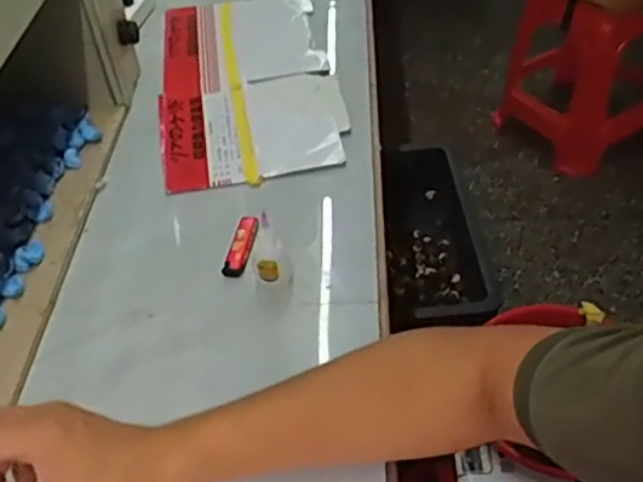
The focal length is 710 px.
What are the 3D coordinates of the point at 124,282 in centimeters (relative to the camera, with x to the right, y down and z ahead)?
(-19.1, 4.1, 69.9)

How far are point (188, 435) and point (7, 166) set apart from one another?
0.456 meters

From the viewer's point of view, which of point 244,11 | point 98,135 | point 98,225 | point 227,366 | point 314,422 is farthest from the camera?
point 244,11

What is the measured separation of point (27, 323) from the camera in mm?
650

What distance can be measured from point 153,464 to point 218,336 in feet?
0.649

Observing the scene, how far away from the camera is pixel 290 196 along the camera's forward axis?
0.764 meters

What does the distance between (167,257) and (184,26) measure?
442mm

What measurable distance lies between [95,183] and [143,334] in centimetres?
21.7

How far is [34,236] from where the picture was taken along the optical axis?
73.6 centimetres

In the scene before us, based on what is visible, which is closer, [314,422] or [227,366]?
[314,422]

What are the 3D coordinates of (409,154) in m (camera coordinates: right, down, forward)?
(0.161, -0.157, 1.287)

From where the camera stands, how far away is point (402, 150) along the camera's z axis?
1298 mm

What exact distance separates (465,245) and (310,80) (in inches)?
19.76

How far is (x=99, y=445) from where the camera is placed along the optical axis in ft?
1.548

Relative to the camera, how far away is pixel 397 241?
1233 mm

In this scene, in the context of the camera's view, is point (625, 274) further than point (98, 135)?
Yes

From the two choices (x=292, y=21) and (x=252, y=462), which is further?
(x=292, y=21)

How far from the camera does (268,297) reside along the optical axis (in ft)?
2.213

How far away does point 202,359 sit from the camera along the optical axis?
661 millimetres

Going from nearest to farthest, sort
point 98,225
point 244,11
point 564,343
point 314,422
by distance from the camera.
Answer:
point 564,343, point 314,422, point 98,225, point 244,11

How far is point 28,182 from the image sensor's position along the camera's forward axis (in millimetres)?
774

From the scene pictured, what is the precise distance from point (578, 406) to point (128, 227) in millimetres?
513

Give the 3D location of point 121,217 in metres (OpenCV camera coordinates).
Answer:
(-0.213, -0.025, 0.771)
